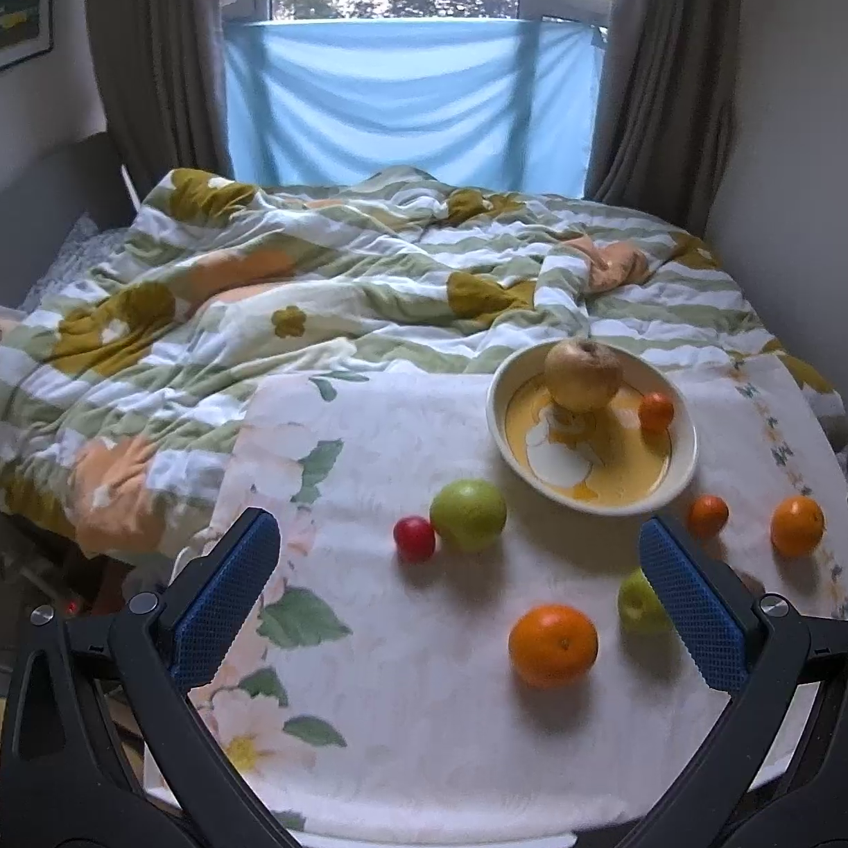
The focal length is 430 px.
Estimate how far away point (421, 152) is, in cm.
134.1
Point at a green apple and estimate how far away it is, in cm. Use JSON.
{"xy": [469, 509], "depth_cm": 27.9}
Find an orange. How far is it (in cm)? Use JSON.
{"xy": [554, 641], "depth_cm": 22.2}
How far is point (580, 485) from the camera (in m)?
0.343
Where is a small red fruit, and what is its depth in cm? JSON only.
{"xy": [415, 537], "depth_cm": 28.8}
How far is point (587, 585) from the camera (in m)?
0.288
